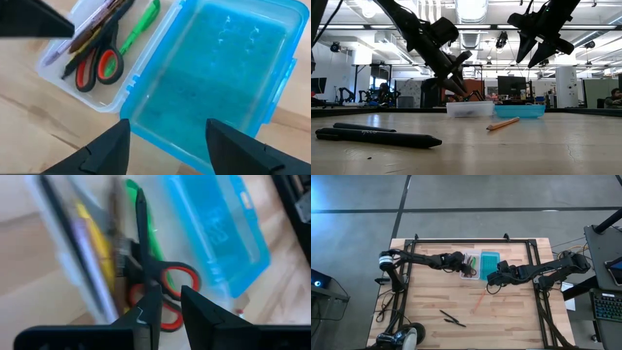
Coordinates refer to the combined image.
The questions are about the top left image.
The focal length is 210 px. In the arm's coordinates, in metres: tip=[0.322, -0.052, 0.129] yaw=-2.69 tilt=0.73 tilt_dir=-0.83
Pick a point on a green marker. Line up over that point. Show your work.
Green marker: pixel (140, 22)
Going straight down, the gripper lands at: (194, 152)
Gap right in the picture ≈ -0.062 m
Gap up in the picture ≈ 0.172 m
Picture right, in the arm's axes = (cos(yaw), sin(yaw)) = (cos(-2.69), sin(-2.69)) = (-0.900, -0.436)
Picture up, in the arm's axes = (-sin(yaw), cos(yaw)) = (0.436, -0.900)
Move = gap right × picture right + gap up × picture up = -0.062 × (-0.900, -0.436) + 0.172 × (0.436, -0.900) = (0.131, -0.128) m
Target = tip + move = (0.322, -0.052) + (0.131, -0.128) = (0.453, -0.180) m
Distance to move = √(0.131² + (-0.128)²) = 0.183 m
Lined up before moving (within 0.02 m)? 0.183 ≥ 0.02, so no
